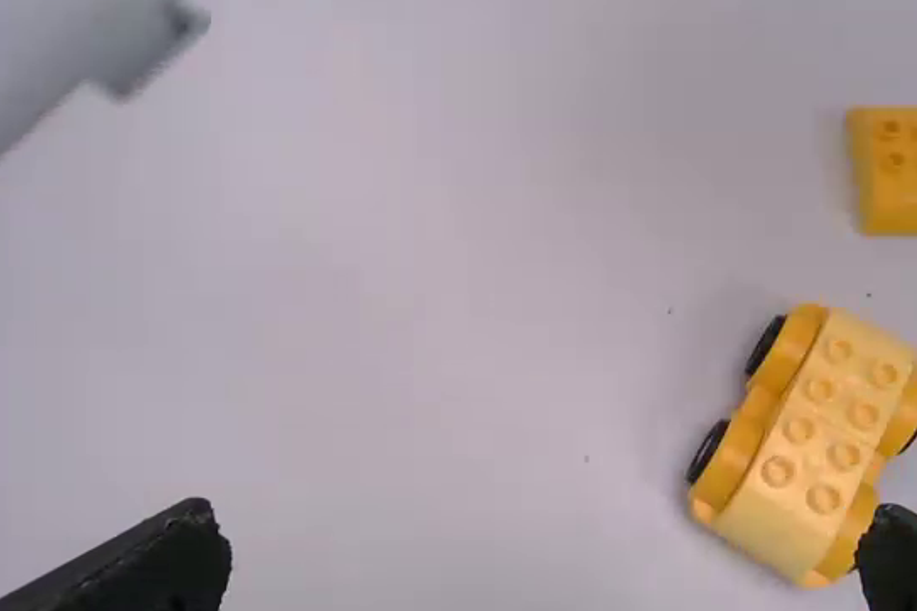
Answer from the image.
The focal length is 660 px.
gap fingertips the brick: 0.252 m
